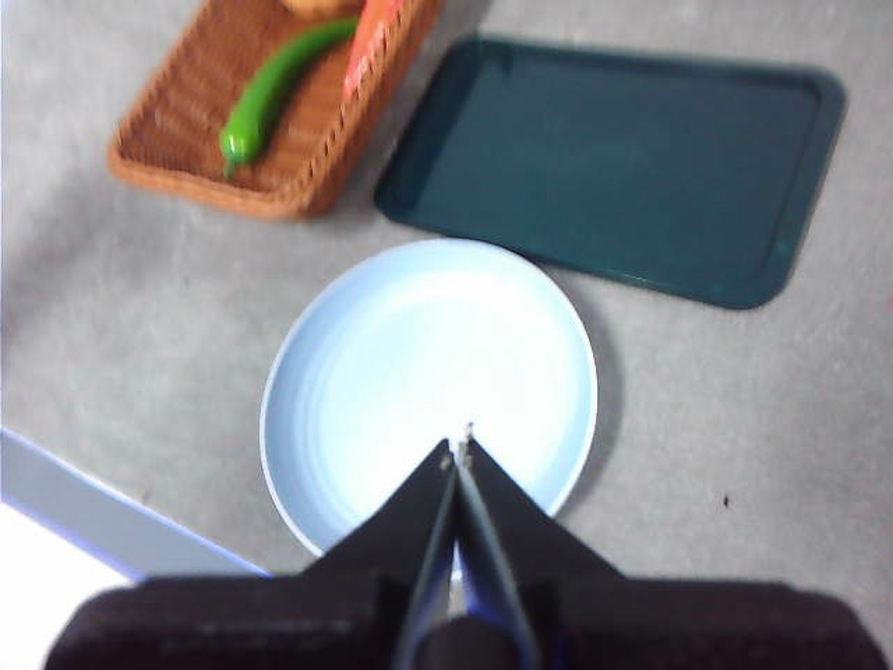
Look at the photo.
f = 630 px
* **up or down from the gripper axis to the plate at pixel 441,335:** down
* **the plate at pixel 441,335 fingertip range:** 27 cm
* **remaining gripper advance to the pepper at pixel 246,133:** 38 cm
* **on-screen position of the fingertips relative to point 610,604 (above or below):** above
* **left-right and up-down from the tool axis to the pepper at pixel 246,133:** left: 16 cm and up: 4 cm
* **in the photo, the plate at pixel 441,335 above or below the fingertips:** above
